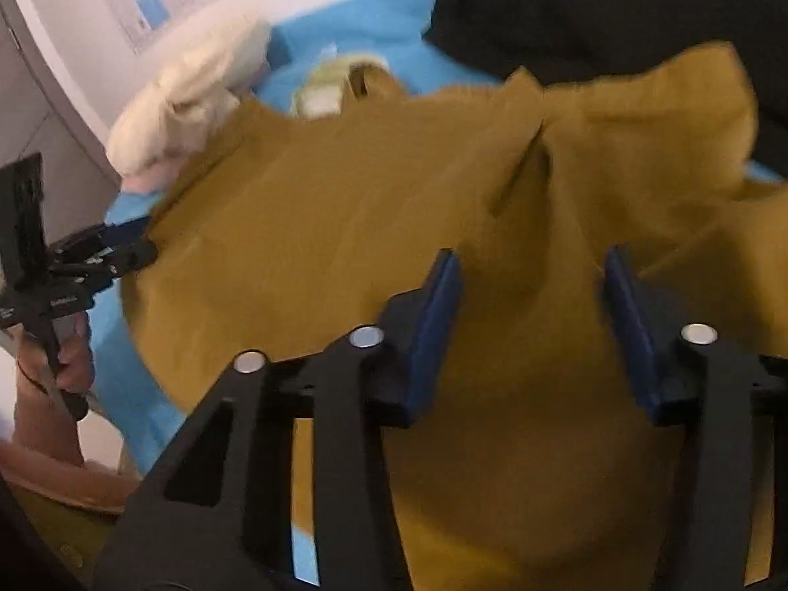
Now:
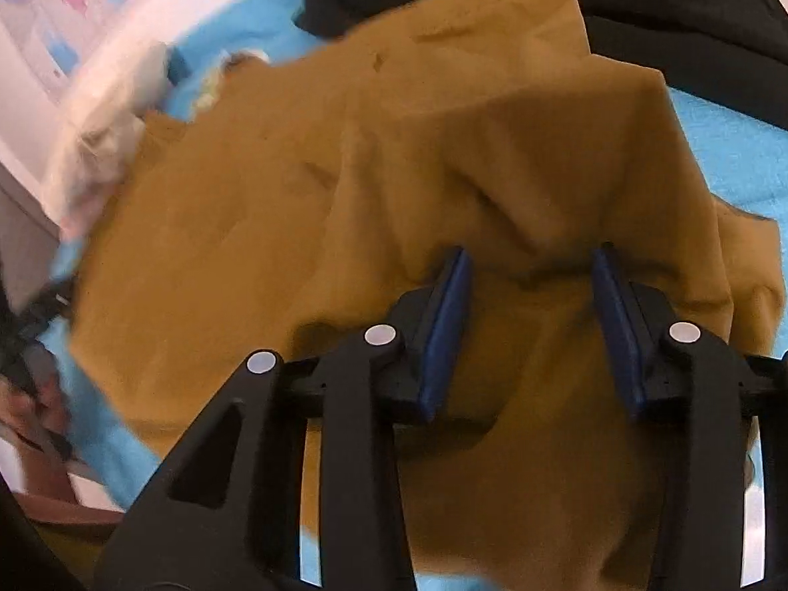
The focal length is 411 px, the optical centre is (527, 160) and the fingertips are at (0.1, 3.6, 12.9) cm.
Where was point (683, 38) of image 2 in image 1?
out of view
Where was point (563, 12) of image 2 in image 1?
[742, 119]
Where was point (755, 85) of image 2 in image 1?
out of view
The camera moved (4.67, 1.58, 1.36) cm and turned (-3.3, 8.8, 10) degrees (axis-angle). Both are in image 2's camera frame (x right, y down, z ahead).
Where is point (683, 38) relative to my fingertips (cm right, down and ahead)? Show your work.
Same point in image 1: out of view, so can't triangulate
Estimated depth: about 16.9 cm
Right of the camera: about 7.0 cm
Down from the camera: about -5.5 cm
Offset = (right, down, depth) - fingertips = (7.0, -5.5, 16.9) - (0.1, 3.6, 12.9) = (6.9, -9.1, 4.0) cm
Between the fingers? no
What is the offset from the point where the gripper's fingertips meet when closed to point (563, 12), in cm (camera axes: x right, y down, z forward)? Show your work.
Same point in image 1: (742, 119)
Lens distortion: too large to triangulate
Estimated depth: about 17.8 cm
Right of the camera: about 1.6 cm
Down from the camera: about -6.8 cm
Offset = (right, down, depth) - fingertips = (1.6, -6.8, 17.8) - (0.1, 3.6, 12.9) = (1.5, -10.4, 4.9) cm
Between the fingers? no
